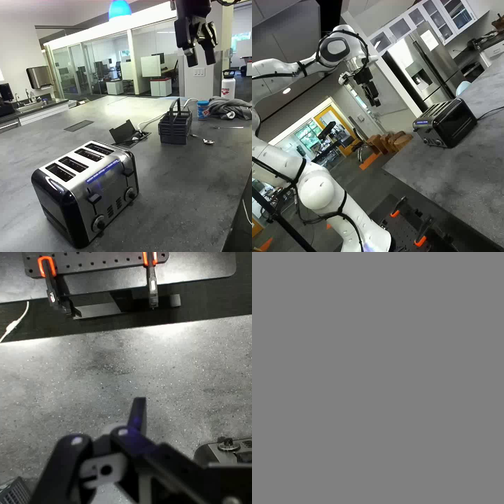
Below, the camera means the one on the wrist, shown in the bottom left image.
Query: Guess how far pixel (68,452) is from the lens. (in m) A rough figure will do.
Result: 0.11 m
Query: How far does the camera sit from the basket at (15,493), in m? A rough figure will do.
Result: 0.60 m
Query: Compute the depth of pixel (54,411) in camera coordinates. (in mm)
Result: 619 mm
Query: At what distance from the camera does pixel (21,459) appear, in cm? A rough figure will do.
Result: 63 cm
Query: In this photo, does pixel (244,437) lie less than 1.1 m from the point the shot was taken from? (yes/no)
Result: yes
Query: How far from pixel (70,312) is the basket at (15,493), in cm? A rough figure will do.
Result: 42 cm
